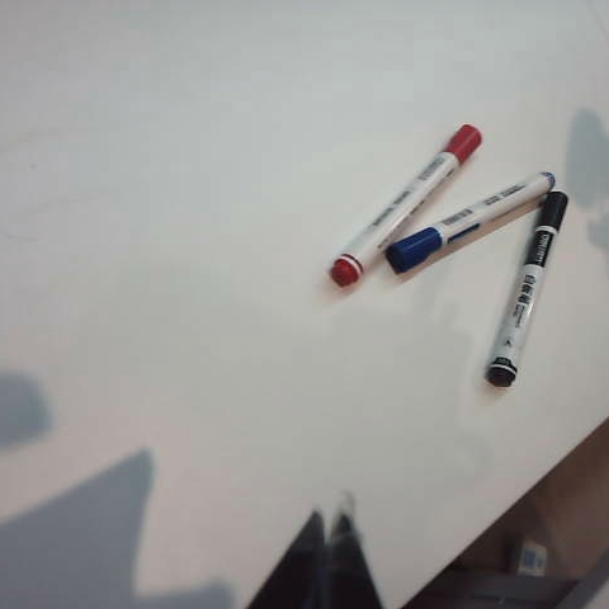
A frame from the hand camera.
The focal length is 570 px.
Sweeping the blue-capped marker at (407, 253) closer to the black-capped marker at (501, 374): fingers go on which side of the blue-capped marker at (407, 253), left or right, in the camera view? left
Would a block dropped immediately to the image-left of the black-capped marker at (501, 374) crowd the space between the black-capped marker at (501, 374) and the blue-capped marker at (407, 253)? yes
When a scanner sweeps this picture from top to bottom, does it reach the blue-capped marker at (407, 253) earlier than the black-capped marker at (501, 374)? yes
